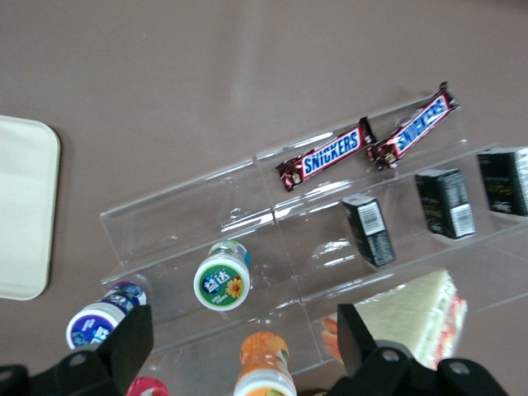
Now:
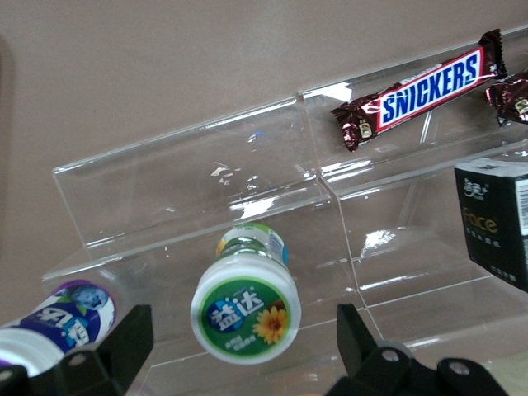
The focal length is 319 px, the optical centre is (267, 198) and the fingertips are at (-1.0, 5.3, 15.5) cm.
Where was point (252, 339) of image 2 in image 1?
[225, 296]
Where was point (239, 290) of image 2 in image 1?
[217, 270]
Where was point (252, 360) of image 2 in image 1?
[226, 307]
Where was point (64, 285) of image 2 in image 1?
[116, 284]
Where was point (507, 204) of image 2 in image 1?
[358, 219]
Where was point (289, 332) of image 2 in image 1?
[244, 291]
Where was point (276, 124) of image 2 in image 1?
[242, 177]
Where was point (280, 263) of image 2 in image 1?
[239, 258]
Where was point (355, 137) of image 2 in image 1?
[291, 183]
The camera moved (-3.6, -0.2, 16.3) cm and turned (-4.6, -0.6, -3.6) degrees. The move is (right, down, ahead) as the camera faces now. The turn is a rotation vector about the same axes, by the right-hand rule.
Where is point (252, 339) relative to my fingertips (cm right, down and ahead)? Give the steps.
Same point in image 1: (225, 296)
Lens distortion: small
With the camera's turn undone = (225, 296) rotated by (4.6, 0.6, 3.6) degrees = (224, 266)
Disparity in y = 266 - 339 = -73 px
Pixels from centre = 266 - 198 = 68 px
Depth = (focal length * move down - pixels from centre * move ahead) / disparity = (319 * (-0.2) - 68 * 16.3) / (-73) = (-63.8 - 1108.4) / (-73) = -1172.2 / (-73) = 16.1 cm
Right of the camera = (x - centre x) * depth / focal length = (252 - 267) * 16.1 / 319 = -0.8 cm
Down from the camera = (y - centre y) * depth / focal length = (339 - 198) * 16.1 / 319 = 7.1 cm
Offset = (right, down, depth) - fingertips = (-0.8, 7.1, 16.1) - (-1.0, 5.3, 15.5) = (0.2, 1.8, 0.6) cm
Would the fingertips close on that exact spot? no
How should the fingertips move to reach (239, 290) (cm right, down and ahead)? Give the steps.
Same point in image 1: (217, 270)
Lens distortion: small
With the camera's turn undone = (217, 270) rotated by (4.6, 0.6, 3.6) degrees = (218, 240)
Disparity in y = 240 - 290 = -50 px
Pixels from centre = 240 - 198 = 42 px
Depth = (focal length * move down - pixels from centre * move ahead) / disparity = (319 * (-0.2) - 42 * 16.3) / (-50) = (-63.8 - 684.6) / (-50) = -748.4 / (-50) = 15.0 cm
Right of the camera = (x - centre x) * depth / focal length = (239 - 267) * 15.0 / 319 = -1.3 cm
Down from the camera = (y - centre y) * depth / focal length = (290 - 198) * 15.0 / 319 = 4.3 cm
Offset = (right, down, depth) - fingertips = (-1.3, 4.3, 15.0) - (-1.0, 5.3, 15.5) = (-0.3, -1.0, -0.5) cm
Would the fingertips close on that exact spot? maybe
